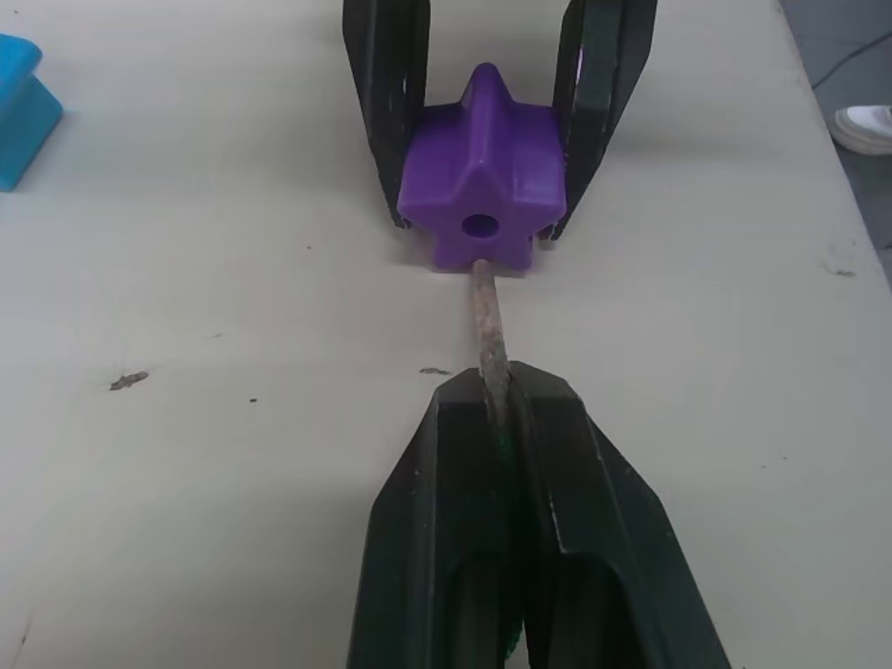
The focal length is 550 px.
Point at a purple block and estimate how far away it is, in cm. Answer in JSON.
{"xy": [487, 188], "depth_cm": 10.1}
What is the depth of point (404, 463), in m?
0.07
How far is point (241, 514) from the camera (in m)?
0.10
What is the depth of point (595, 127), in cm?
10.8
